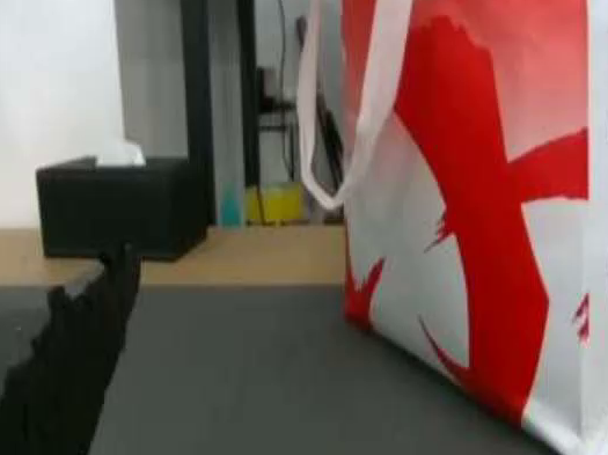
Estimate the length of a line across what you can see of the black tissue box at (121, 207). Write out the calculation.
Physical size ≈ 22.8 cm
Edges: (40, 206), (208, 210)
Size in the image = √((208 - 40)² + (210 - 206)²) = 168 px
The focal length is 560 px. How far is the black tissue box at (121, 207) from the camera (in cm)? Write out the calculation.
Distance from the camera = focal length × physical size / size in the image = 560 × 22.8 / 168 = 76.0 cm
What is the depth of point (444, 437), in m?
0.403
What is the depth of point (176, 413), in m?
0.432
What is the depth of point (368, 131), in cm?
35.2
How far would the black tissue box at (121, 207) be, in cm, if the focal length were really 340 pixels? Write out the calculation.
Distance from the camera = focal length × physical size / size in the image = 340 × 22.8 / 168 = 46.1 cm
